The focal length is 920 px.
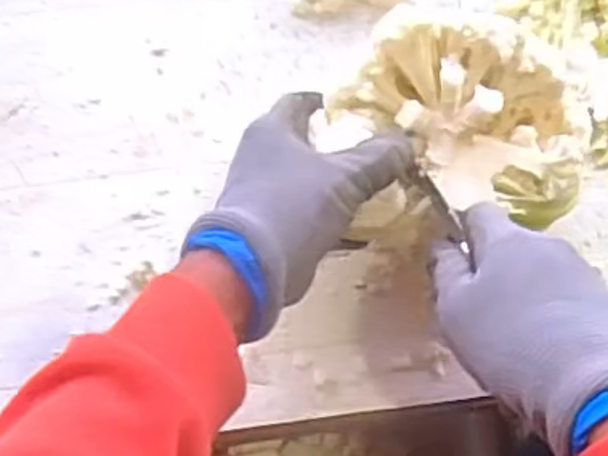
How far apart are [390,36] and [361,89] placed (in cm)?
3.2

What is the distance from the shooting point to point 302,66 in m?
0.622

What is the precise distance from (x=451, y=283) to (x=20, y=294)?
28.2cm

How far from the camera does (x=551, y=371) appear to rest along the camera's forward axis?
14.15 inches

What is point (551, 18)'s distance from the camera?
618mm

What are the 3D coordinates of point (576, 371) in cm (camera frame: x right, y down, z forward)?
(10.5, 5.5, 35.4)

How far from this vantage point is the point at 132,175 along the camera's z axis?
58.5 centimetres

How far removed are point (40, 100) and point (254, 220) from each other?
25.0 cm

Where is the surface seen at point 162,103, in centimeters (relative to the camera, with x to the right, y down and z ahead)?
(-9.2, -8.1, 59.8)

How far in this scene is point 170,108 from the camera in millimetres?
598

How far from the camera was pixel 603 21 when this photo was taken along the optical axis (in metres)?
0.632

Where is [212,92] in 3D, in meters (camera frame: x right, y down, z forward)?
(-0.061, -0.090, 0.607)

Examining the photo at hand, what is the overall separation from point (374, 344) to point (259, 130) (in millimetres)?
162

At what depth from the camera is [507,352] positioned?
0.375 m

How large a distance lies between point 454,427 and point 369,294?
131 mm

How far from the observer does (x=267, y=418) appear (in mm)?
536

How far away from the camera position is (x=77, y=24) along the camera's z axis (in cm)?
61.8

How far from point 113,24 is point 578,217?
0.334 metres
